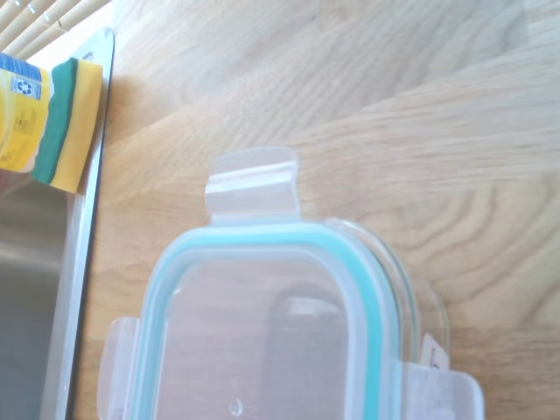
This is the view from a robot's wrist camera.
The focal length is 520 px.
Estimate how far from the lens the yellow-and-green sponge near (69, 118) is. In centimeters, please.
About 41.4 centimeters.
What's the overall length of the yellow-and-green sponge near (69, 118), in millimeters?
About 102 millimeters.
